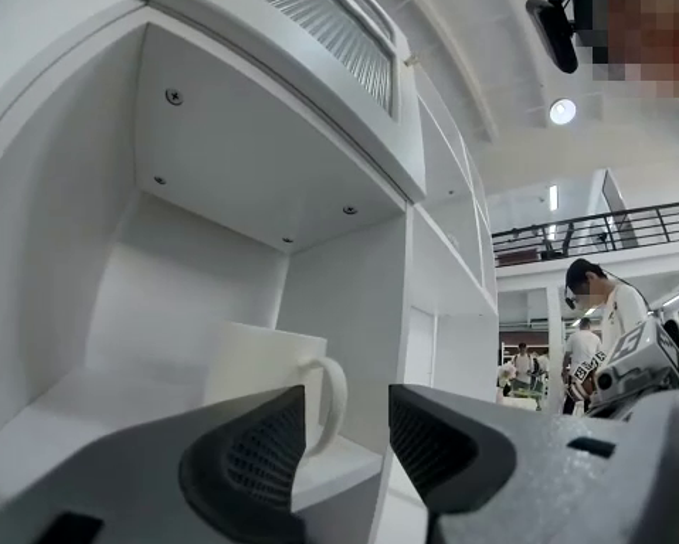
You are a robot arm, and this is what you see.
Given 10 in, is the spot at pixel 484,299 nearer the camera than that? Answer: no
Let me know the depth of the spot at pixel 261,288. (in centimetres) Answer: about 33.7 cm
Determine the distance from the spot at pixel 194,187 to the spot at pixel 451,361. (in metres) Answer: about 0.891 m
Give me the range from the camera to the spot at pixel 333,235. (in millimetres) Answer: about 282 mm
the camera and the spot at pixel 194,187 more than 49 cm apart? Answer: no
